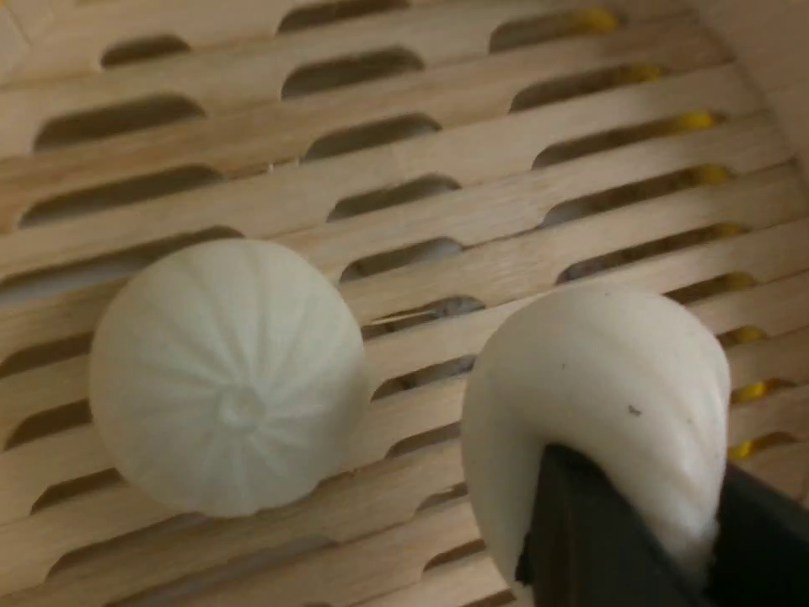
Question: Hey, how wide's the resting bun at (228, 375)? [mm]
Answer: 50mm.

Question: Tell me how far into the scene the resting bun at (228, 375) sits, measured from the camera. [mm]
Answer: 125mm.

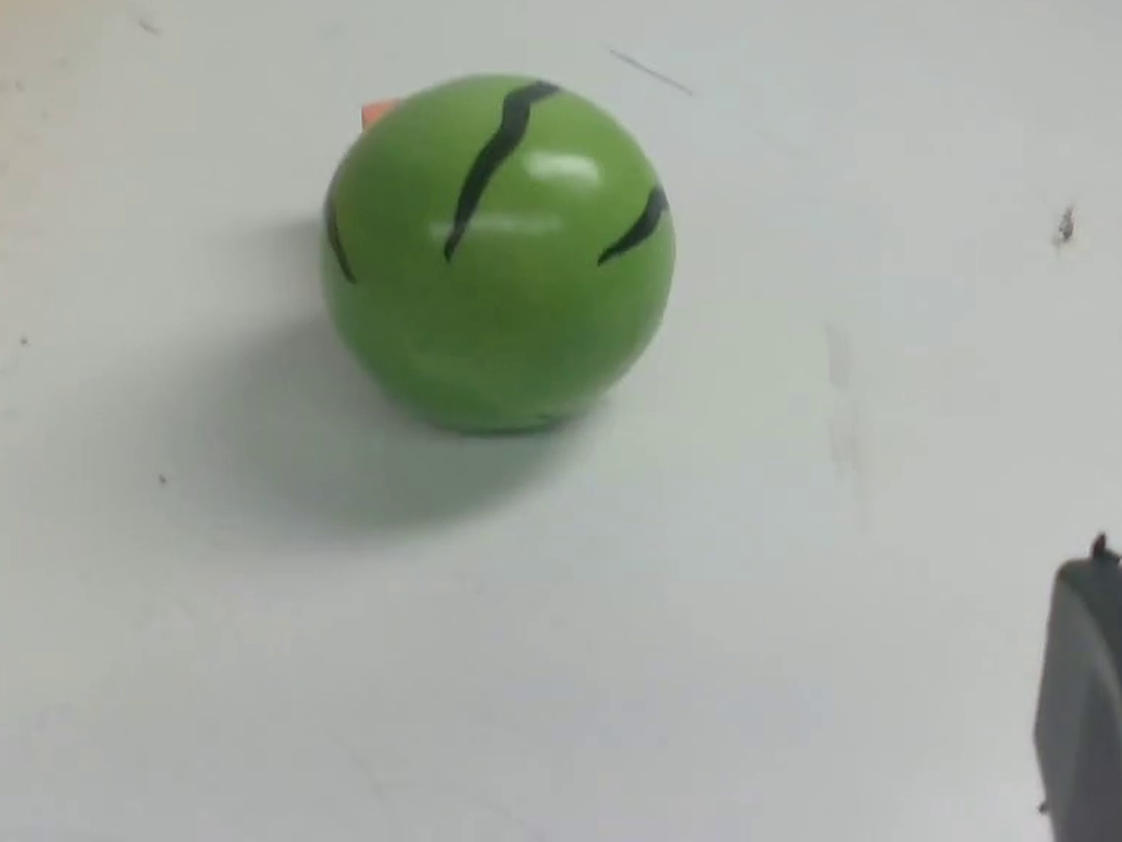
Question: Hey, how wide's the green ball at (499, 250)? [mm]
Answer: 72mm.

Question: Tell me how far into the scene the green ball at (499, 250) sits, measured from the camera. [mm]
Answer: 255mm.

